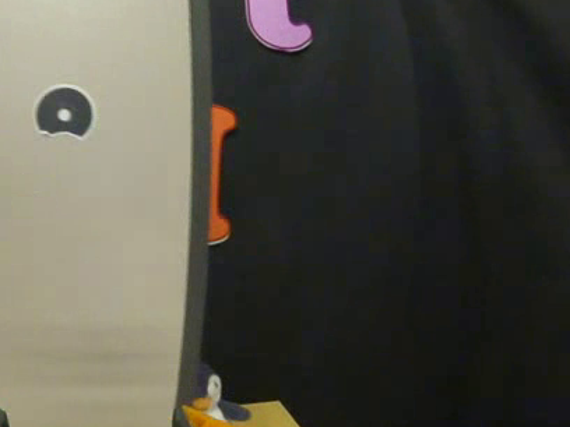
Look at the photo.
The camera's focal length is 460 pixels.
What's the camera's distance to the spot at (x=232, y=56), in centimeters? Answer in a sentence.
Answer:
From where the picture was taken, the spot at (x=232, y=56) is about 89.6cm away.
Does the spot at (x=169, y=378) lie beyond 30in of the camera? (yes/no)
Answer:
no
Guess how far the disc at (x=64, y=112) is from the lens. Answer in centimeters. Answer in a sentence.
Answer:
In camera coordinates, the disc at (x=64, y=112) has a depth of 28.5cm.
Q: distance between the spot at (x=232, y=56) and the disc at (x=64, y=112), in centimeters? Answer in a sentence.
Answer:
Measured in 3D, the distance from the spot at (x=232, y=56) to the disc at (x=64, y=112) is 67.7cm.
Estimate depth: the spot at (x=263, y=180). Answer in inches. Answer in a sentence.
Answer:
The spot at (x=263, y=180) lies at roughly 37.1in from the camera.
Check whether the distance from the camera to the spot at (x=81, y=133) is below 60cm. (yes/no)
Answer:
yes
